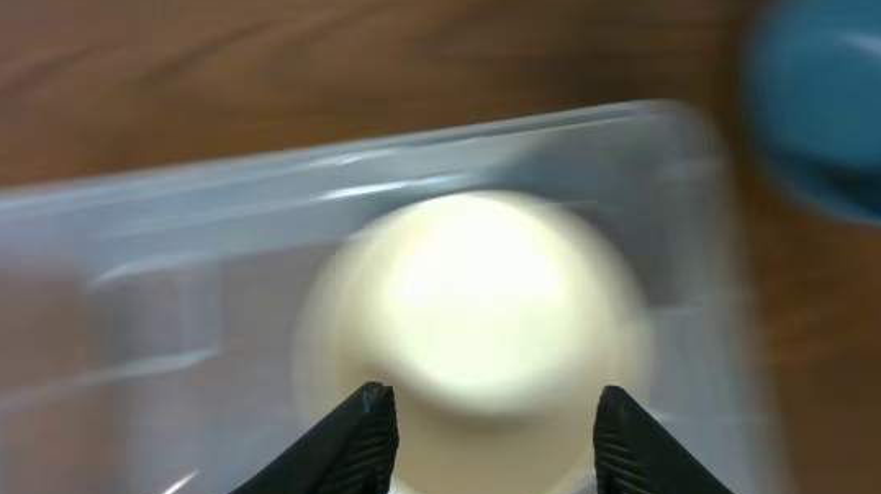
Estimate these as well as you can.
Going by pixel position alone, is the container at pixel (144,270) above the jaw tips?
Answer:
Yes.
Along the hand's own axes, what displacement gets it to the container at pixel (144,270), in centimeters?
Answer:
Go 23.8 centimetres left, 10.3 centimetres down and 24.6 centimetres forward.
